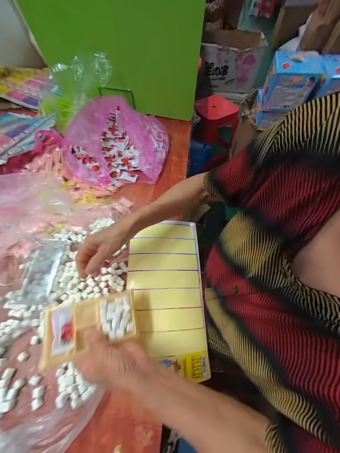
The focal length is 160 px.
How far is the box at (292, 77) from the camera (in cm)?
65.2
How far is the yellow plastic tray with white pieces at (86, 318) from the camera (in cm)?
26.4
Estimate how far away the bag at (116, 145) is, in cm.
53.5
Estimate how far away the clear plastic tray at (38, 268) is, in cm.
37.5
